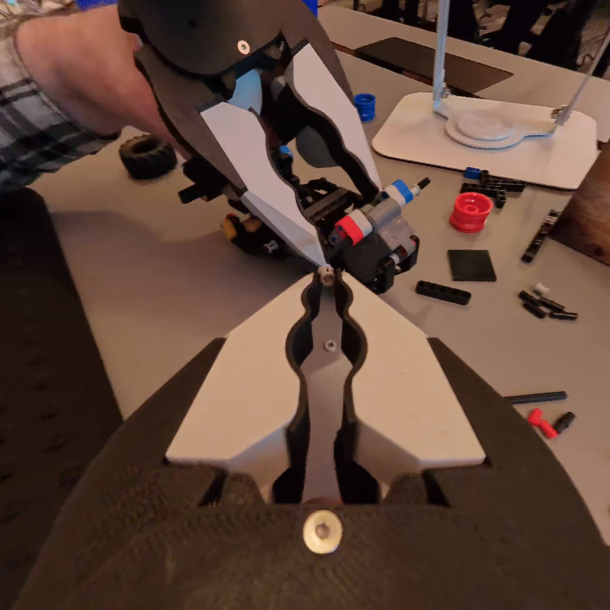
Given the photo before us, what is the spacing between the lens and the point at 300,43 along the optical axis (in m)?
0.176

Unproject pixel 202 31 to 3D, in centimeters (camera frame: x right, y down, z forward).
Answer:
(-4.7, -12.6, 15.4)

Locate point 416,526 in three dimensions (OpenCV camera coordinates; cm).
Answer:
(1.7, 3.4, 4.9)

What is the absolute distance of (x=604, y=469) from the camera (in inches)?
6.32

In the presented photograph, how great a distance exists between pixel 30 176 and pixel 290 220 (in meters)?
0.239

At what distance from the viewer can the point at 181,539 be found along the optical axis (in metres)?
0.050

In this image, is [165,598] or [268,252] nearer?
[165,598]

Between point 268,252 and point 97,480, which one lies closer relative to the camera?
point 97,480

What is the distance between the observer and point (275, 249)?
0.261 metres

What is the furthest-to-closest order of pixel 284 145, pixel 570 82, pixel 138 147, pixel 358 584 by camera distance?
pixel 570 82 > pixel 138 147 > pixel 284 145 > pixel 358 584

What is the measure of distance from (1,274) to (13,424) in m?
0.141

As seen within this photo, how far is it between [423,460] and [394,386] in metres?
0.019

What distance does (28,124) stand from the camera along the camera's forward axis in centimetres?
23.0

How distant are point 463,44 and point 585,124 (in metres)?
0.311

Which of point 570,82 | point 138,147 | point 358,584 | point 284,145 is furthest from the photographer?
point 570,82

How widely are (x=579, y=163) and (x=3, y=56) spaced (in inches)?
18.36

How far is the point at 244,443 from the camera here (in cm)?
6.7

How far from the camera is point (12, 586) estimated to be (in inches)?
5.81

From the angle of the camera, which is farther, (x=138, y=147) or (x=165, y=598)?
(x=138, y=147)

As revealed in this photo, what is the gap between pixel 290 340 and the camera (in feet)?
0.309

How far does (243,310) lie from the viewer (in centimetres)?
25.2

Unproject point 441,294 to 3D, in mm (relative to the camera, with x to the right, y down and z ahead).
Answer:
(101, -8, 233)

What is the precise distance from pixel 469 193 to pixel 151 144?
343mm
